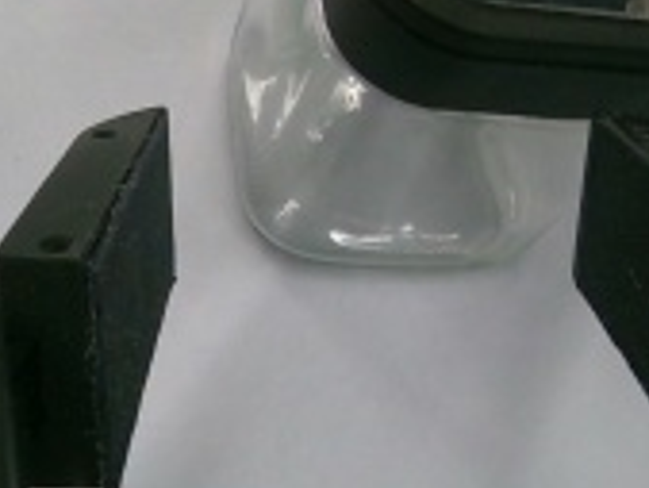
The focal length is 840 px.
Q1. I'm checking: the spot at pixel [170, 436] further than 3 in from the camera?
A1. Yes

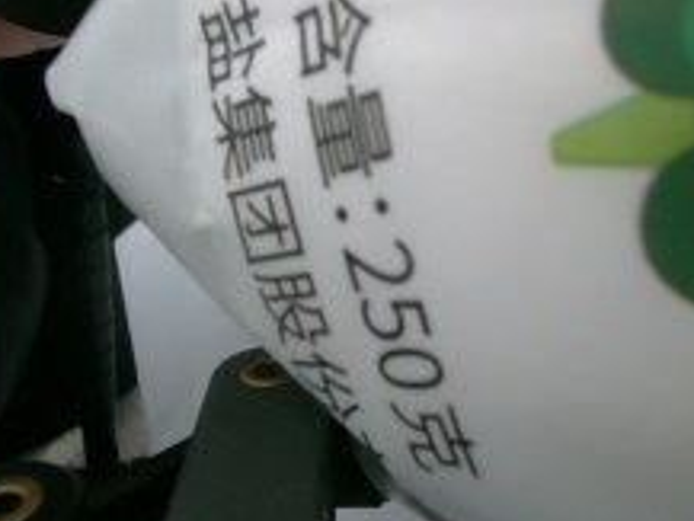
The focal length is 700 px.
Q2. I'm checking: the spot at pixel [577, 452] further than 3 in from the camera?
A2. No

